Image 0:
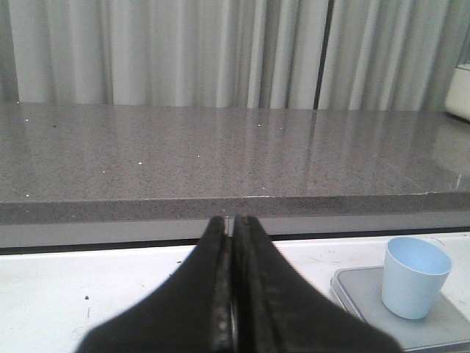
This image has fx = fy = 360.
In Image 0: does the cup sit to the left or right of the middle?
Right.

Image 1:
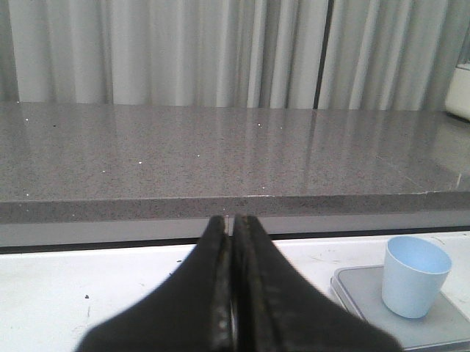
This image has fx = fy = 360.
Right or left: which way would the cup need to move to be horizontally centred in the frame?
Left.

